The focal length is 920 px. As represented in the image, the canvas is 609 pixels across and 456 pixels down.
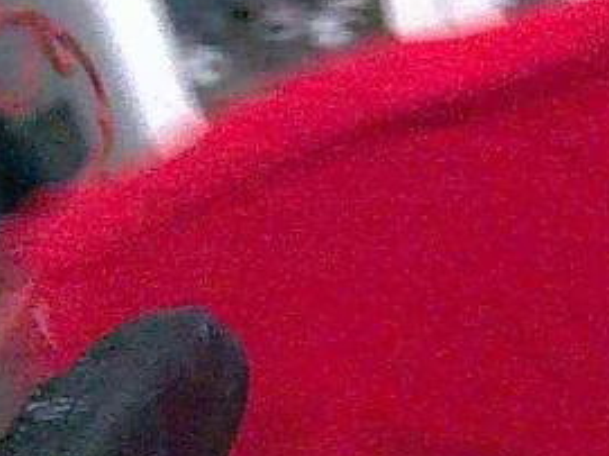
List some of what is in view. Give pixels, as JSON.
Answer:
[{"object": "red cloth", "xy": [491, 263]}]

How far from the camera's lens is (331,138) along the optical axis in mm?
141

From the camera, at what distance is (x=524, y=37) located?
0.128 m

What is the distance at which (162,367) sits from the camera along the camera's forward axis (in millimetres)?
84

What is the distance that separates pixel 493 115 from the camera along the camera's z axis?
0.429 ft

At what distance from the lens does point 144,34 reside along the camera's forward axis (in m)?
0.992

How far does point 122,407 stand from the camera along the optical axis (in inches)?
2.97

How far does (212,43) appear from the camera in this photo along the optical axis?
45.03 inches

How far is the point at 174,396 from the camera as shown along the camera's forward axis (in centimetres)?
8.3
